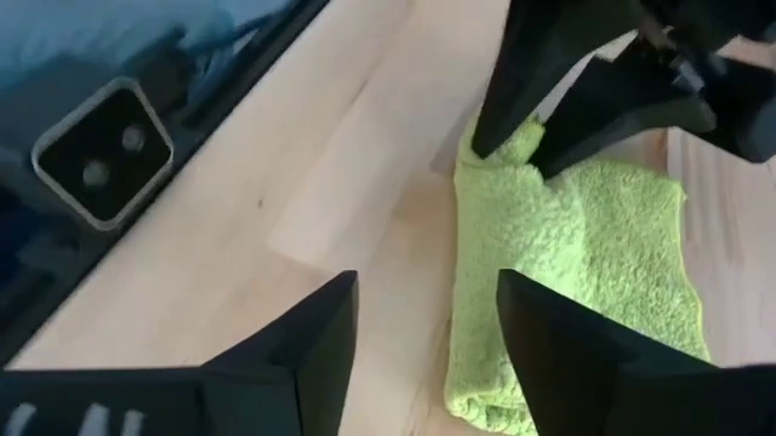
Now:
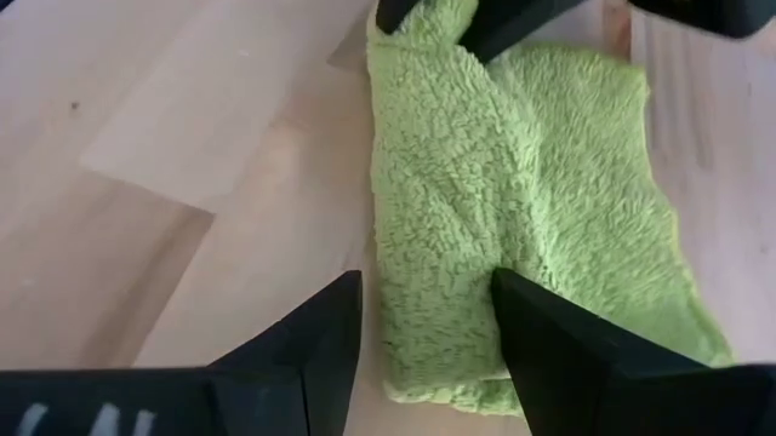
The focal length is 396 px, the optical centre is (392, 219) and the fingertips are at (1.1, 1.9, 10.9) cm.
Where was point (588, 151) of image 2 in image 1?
[630, 247]
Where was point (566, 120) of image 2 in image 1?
[612, 220]
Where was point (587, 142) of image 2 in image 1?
[629, 238]
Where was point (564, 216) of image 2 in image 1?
[606, 298]
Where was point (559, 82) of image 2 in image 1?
[607, 189]
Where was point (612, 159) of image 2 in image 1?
[650, 253]
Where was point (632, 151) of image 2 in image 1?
[667, 248]
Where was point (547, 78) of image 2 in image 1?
[597, 185]
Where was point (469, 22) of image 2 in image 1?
[536, 147]
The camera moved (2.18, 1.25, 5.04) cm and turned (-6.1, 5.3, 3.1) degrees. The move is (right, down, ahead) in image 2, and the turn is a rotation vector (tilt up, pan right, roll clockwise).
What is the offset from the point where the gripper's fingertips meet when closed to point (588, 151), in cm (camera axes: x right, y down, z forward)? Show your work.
In image 1: (630, 247)
Lens distortion: small
Without the rotation = (630, 247) rotated by (6.1, -5.3, -3.1) degrees = (583, 193)
Parallax in y = 193 - 151 = 42 px
Pixels from centre = 193 - 219 = -26 px
Depth = (focal length * move down - pixels from centre * move ahead) / parallax = (396 * 1.25 - (-26) * 5.04) / 42 = (495 - (-131.04)) / 42 = 626.04 / 42 = 14.9 cm
Right of the camera = (x - centre x) * depth / focal length = (588 - 392) * 14.9 / 396 = 7.4 cm
Down from the camera = (y - centre y) * depth / focal length = (151 - 219) * 14.9 / 396 = -2.6 cm
Offset = (right, down, depth) - fingertips = (7.4, -2.6, 14.9) - (1.1, 1.9, 10.9) = (6.3, -4.5, 4.0) cm
Would closing now pinch that exact spot? no
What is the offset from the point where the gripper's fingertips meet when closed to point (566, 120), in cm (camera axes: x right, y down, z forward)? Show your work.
In image 1: (612, 220)
Lens distortion: small
Without the rotation = (612, 220) rotated by (6.1, -5.3, -3.1) degrees = (566, 168)
Parallax in y = 168 - 120 = 48 px
Pixels from centre = 168 - 219 = -51 px
Depth = (focal length * move down - pixels from centre * move ahead) / parallax = (396 * 1.25 - (-51) * 5.04) / 48 = (495 - (-257.04)) / 48 = 752.04 / 48 = 15.7 cm
Right of the camera = (x - centre x) * depth / focal length = (566 - 392) * 15.7 / 396 = 6.9 cm
Down from the camera = (y - centre y) * depth / focal length = (120 - 219) * 15.7 / 396 = -3.9 cm
Offset = (right, down, depth) - fingertips = (6.9, -3.9, 15.7) - (1.1, 1.9, 10.9) = (5.8, -5.8, 4.8) cm
Would closing now pinch that exact spot? no
